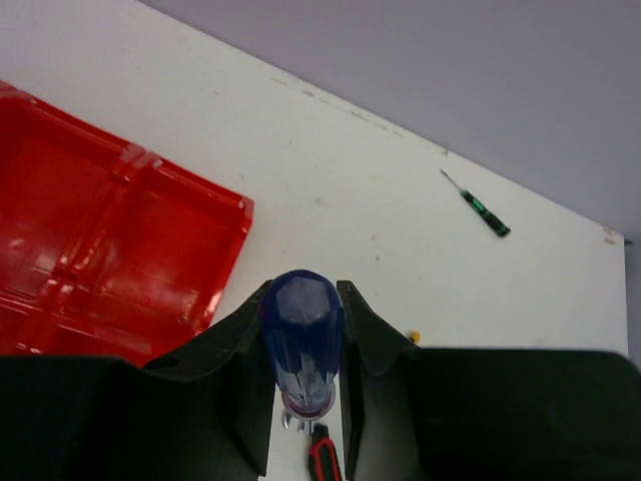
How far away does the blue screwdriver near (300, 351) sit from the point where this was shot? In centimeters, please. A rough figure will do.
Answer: About 10 cm.
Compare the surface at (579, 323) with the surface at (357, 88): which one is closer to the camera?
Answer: The surface at (357, 88).
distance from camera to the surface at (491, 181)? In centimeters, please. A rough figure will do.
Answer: About 63 cm.
